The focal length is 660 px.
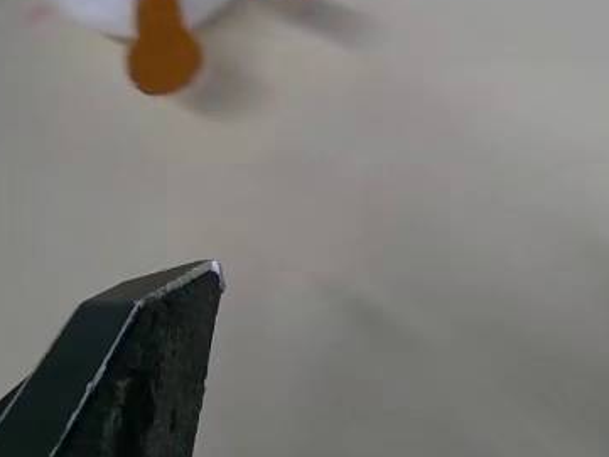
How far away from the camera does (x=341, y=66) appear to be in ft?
0.660

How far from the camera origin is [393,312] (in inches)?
5.55

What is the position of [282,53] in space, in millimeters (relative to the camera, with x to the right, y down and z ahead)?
(-7, -56, 211)

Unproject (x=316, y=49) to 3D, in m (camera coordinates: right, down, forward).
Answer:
(0.004, -0.056, 0.207)

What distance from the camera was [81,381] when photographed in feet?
0.210

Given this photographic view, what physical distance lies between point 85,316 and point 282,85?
0.141 meters

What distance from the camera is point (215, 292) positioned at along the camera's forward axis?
10.2 cm

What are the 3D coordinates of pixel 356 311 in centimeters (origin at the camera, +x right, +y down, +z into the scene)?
(1.1, 1.8, 14.2)

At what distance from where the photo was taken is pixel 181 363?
0.085 metres

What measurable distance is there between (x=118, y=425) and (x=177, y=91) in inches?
5.99

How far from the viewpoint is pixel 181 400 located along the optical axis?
0.084m

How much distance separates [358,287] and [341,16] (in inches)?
4.20

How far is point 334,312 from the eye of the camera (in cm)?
14.2

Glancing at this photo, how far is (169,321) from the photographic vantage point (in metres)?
0.082

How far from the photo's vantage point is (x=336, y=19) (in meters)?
0.214
